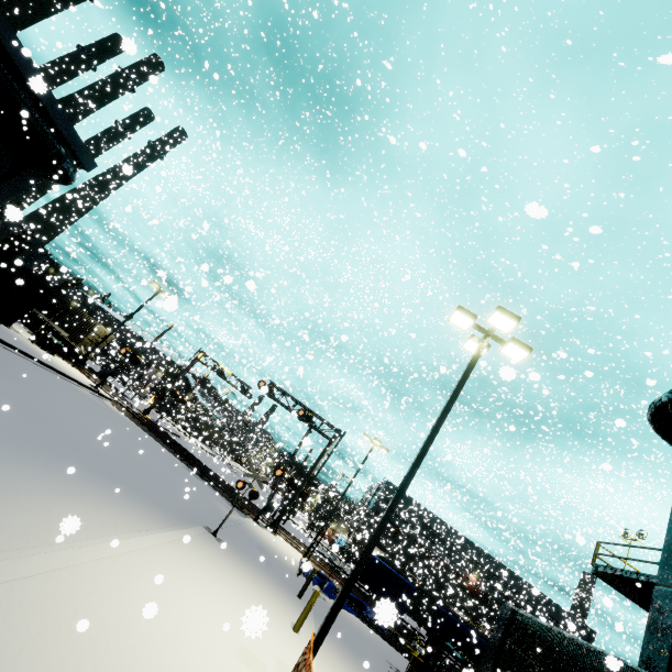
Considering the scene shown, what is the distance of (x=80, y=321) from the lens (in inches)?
1291

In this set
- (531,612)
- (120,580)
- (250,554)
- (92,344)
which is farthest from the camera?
(531,612)

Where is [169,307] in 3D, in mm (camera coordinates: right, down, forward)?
(-1960, -333, 4172)

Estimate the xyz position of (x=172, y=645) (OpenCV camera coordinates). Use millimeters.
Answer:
(-2657, 5026, 5715)

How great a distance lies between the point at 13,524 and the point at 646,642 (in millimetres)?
16630

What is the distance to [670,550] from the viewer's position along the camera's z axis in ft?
37.6

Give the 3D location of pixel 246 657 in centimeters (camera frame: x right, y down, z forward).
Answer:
(-178, 644, 704)

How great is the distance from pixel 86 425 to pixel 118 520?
9.17m

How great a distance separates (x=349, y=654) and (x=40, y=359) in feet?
75.6

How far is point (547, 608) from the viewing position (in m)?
59.2

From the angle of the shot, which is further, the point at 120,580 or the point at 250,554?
the point at 250,554

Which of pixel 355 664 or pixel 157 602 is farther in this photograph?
pixel 355 664

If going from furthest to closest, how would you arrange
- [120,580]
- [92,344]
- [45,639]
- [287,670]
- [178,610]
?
[92,344], [287,670], [178,610], [120,580], [45,639]

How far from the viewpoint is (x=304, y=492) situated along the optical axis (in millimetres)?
26136

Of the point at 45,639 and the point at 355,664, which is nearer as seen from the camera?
the point at 45,639

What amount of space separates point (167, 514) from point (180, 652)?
8269 mm

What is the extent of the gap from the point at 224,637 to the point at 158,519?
5.84 metres

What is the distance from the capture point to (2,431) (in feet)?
30.5

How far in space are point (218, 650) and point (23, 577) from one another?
12.3 ft

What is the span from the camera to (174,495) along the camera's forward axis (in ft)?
53.1

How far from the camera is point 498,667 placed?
50.9ft

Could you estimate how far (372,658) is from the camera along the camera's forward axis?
1450cm

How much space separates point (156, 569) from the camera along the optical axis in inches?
304
